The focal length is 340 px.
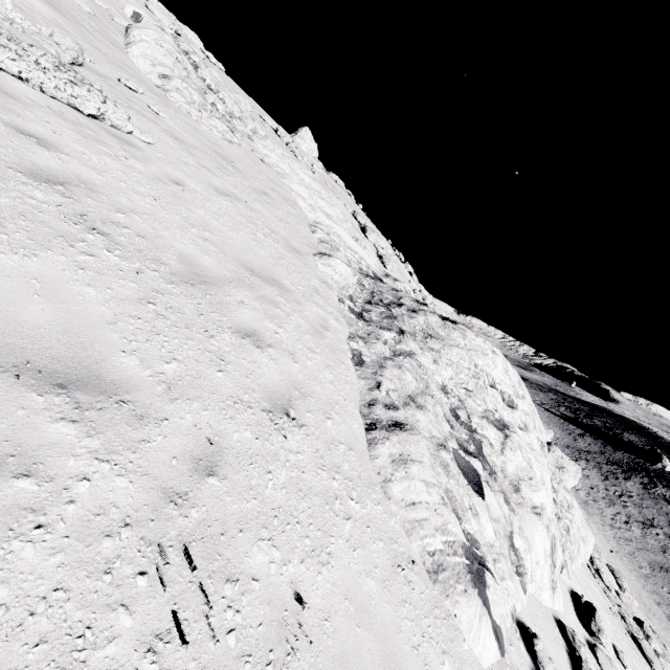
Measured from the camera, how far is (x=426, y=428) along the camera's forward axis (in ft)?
20.8

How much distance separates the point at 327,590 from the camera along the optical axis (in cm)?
319

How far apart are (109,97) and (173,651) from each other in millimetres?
8812

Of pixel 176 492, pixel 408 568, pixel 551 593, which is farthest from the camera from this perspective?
pixel 551 593

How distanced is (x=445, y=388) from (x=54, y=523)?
24.3 ft

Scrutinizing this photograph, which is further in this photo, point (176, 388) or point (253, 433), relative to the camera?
point (253, 433)

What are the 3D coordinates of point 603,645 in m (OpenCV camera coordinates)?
(6.01, 6.94, 7.49)

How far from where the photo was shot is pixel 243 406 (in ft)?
12.8

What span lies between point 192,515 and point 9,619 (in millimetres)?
1121

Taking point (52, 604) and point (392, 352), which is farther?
point (392, 352)

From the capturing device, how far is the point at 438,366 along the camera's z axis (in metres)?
8.34

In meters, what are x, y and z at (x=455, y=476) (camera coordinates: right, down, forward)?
(2.14, 2.51, 5.93)

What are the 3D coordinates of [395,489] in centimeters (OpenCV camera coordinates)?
(87, 224, 485)

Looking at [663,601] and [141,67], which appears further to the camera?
[663,601]

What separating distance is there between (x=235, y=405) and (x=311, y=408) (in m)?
1.31

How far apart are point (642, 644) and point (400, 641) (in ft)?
49.2

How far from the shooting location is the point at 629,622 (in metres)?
12.6

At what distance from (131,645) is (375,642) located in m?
2.26

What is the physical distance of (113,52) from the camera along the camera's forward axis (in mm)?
10570

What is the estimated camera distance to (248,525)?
305 centimetres

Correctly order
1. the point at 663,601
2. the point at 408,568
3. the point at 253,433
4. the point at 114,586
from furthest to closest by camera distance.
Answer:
1. the point at 663,601
2. the point at 408,568
3. the point at 253,433
4. the point at 114,586

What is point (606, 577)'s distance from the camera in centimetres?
1600

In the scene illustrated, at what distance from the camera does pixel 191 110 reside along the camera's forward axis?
1142 centimetres
